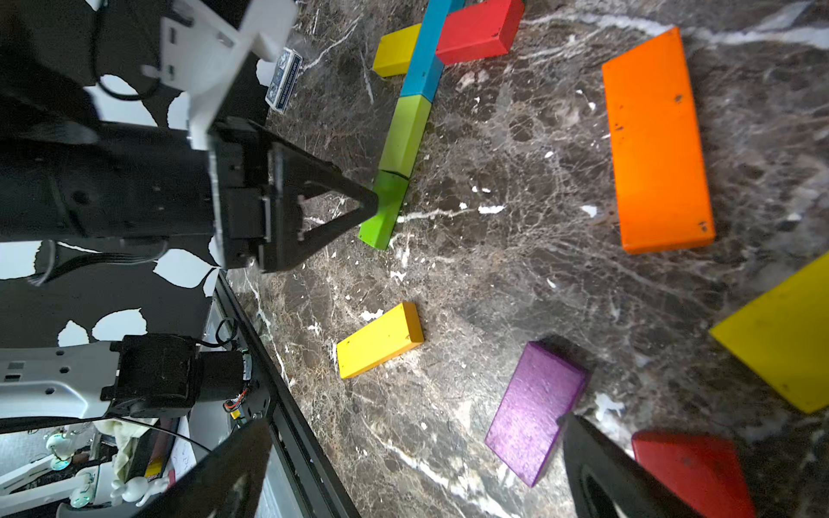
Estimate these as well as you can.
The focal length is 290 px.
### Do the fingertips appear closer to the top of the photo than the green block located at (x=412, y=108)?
No

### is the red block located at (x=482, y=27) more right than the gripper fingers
Yes

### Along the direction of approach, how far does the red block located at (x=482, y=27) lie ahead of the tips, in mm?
186 millimeters

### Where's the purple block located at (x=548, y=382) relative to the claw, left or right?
Right

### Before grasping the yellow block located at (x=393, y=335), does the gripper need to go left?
Yes

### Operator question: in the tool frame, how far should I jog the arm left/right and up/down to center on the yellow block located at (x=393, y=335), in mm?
Left 15 millimeters / down 52 millimeters

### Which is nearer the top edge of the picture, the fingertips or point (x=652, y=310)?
Point (x=652, y=310)

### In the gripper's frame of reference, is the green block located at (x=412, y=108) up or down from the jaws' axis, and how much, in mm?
Up 89 millimeters

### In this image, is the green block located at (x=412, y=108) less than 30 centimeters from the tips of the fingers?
Yes

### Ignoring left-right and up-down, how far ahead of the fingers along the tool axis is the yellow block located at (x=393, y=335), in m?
0.110 meters

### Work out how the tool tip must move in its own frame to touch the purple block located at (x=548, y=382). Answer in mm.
Right 65 millimeters / down 21 millimeters / forward 40 millimeters

